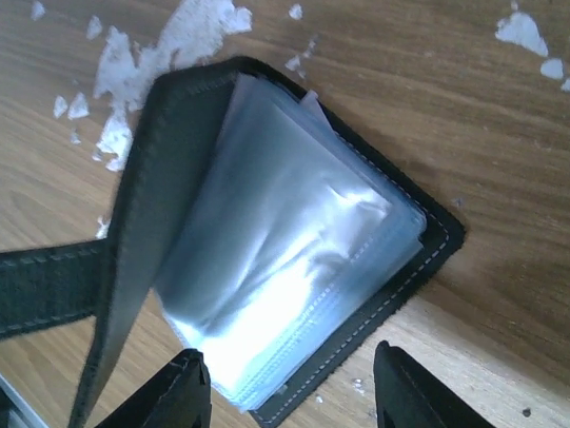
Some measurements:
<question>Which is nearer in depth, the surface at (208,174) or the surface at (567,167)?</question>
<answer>surface at (567,167)</answer>
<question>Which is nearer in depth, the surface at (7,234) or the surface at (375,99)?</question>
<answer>surface at (375,99)</answer>
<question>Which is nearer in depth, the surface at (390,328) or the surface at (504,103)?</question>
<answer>surface at (504,103)</answer>
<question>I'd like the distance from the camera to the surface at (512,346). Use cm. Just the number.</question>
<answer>10.8</answer>
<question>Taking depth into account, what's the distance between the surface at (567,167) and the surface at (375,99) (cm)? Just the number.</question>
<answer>5.4</answer>
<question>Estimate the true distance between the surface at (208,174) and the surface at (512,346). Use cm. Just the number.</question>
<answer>10.3</answer>
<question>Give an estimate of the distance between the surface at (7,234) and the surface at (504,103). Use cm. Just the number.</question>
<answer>28.2</answer>
